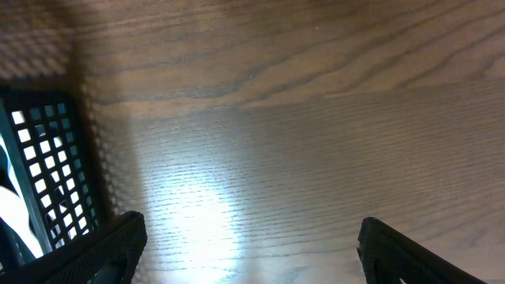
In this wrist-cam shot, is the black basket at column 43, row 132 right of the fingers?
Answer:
no
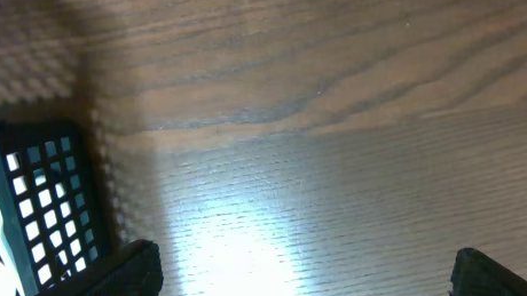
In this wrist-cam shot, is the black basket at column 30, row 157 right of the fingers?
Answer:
no
